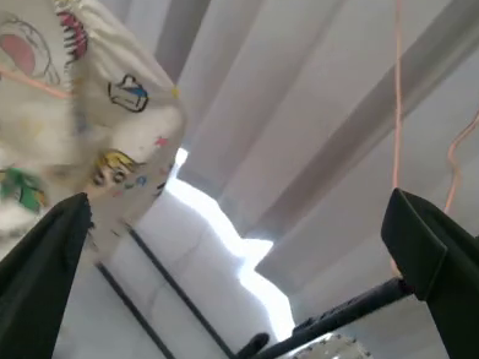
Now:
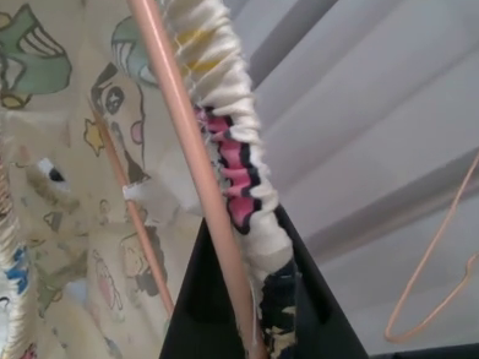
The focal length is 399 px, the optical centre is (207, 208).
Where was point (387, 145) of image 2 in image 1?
[328, 69]
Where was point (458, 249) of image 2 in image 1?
[432, 148]
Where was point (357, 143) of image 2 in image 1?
[298, 78]
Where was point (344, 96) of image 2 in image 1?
[270, 34]
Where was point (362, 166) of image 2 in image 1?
[310, 99]
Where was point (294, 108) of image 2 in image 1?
[226, 65]
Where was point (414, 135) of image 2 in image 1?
[351, 49]
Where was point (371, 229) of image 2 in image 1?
[341, 160]
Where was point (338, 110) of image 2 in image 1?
[269, 52]
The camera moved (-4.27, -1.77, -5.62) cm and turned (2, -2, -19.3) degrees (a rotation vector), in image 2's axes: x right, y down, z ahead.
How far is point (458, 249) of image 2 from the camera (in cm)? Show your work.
Same point in image 1: (432, 148)
Lens distortion: small
Corrected for the turn = (432, 148) rotated by (-2, 2, 19.3) degrees = (455, 242)
Disparity in y = 242 - 249 = -7 px, too small to triangulate
Depth: about 81.1 cm
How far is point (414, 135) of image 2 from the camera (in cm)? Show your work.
Same point in image 1: (351, 49)
Lens distortion: small
Corrected for the turn = (351, 49) rotated by (-2, 2, 19.3) degrees = (408, 121)
Disparity in y = 121 - 135 = -14 px
Pixels from centre = 121 - 208 = -87 px
Depth = (focal length * move down - pixels from centre * move ahead) / disparity = (399 * (-1.77) - (-87) * (-5.62)) / (-14) = (-706.23 - 488.94) / (-14) = -1195.17 / (-14) = 85.4 cm
